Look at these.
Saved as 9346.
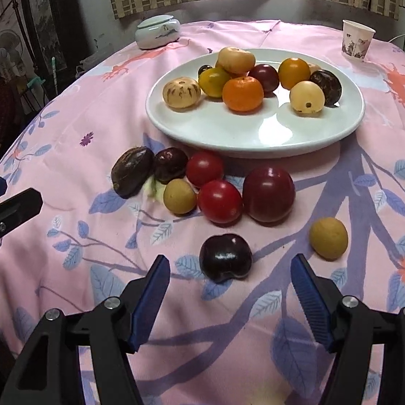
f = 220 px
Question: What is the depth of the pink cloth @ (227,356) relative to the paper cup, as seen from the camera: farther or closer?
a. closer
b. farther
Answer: a

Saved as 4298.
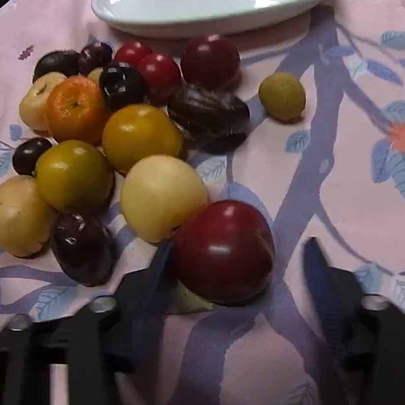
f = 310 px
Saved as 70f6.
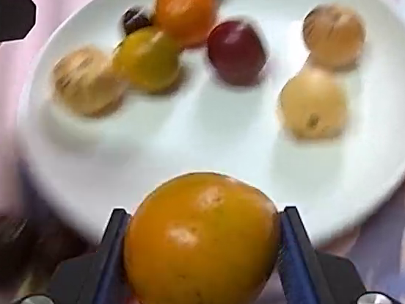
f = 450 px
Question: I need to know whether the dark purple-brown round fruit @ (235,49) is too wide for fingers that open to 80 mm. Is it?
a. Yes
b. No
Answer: b

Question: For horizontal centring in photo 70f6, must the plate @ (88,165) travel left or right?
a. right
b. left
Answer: a

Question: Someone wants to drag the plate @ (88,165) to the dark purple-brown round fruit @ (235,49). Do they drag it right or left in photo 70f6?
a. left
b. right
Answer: b

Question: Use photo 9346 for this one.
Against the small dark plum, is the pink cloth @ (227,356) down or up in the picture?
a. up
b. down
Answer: b

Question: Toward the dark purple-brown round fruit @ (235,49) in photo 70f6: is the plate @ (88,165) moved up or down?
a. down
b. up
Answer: b

